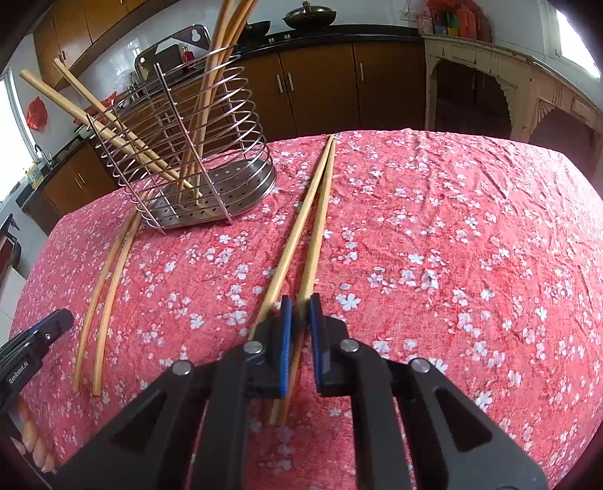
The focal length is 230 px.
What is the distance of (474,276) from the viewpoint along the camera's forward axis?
119mm

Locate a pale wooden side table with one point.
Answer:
(509, 75)

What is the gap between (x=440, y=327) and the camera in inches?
4.15

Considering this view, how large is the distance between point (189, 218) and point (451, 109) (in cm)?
113.8

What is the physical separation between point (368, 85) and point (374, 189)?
1.188m

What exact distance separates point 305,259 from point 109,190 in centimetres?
200.3

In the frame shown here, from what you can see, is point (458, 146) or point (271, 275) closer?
point (271, 275)

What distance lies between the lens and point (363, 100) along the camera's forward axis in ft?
3.504

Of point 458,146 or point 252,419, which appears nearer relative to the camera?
point 252,419

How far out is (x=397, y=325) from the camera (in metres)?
0.113

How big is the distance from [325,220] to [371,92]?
1.243 meters

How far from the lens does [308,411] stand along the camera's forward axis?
92 mm

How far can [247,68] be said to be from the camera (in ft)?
3.009

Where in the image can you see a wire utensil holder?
[189, 151]

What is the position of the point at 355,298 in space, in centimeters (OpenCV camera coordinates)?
(3.2, 3.0, 12.8)

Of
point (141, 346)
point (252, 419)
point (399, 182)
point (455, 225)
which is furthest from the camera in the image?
point (399, 182)

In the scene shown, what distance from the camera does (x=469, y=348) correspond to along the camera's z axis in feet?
0.304

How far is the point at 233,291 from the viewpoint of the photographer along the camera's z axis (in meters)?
0.145

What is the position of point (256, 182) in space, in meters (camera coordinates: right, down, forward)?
(-0.039, -0.056, 0.199)
